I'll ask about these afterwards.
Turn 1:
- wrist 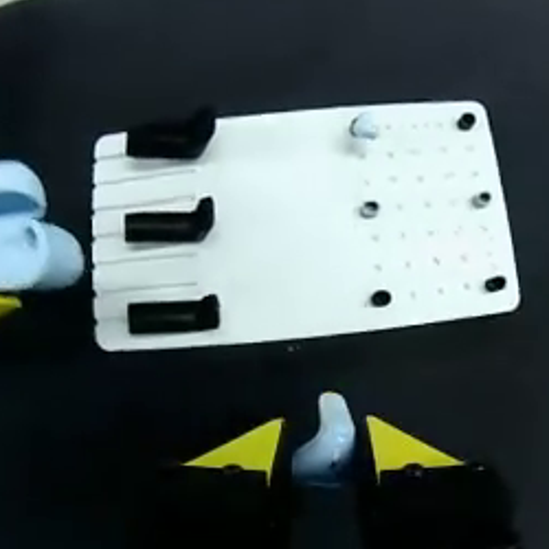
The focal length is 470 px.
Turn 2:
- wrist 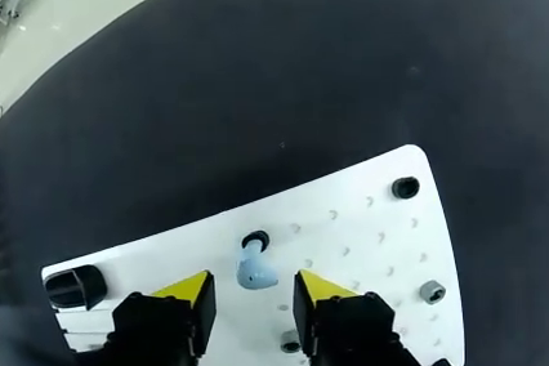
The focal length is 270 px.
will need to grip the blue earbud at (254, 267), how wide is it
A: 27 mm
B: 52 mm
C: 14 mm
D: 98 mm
C
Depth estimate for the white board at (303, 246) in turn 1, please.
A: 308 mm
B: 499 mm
A
